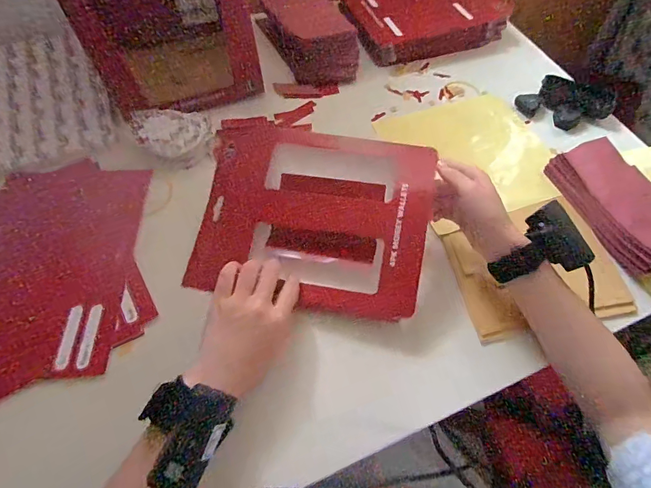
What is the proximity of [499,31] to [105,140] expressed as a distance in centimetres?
67.9

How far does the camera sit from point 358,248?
423 mm

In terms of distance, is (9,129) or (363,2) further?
(363,2)

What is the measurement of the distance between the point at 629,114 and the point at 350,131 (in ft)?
3.951

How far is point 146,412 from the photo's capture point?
1.014 ft

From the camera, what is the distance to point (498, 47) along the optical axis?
2.171 feet

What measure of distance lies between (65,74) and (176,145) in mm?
250

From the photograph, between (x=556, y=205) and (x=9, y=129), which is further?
(x=9, y=129)

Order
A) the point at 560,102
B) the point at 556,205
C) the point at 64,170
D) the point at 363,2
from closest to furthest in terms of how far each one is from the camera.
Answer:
the point at 556,205, the point at 64,170, the point at 560,102, the point at 363,2

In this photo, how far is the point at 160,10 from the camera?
0.608 m

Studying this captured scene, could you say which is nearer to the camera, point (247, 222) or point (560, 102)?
point (247, 222)

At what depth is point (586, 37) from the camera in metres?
1.181

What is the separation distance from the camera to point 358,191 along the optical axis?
438mm

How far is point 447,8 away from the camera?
2.211 ft

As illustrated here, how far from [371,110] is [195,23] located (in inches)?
12.24

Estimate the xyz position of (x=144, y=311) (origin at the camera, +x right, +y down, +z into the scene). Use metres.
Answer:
(-0.188, 0.071, 0.425)

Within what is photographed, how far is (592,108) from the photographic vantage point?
574 millimetres

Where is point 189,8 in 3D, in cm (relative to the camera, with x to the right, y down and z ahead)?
(-20.8, -36.8, 61.8)

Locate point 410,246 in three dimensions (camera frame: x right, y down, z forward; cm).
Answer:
(9.0, 0.3, 38.9)

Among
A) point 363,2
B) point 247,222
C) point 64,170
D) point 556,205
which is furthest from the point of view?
point 363,2

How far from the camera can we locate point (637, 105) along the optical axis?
3.836ft

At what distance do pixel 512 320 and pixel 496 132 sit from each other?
31.7 cm

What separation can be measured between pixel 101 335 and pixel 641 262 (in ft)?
1.973
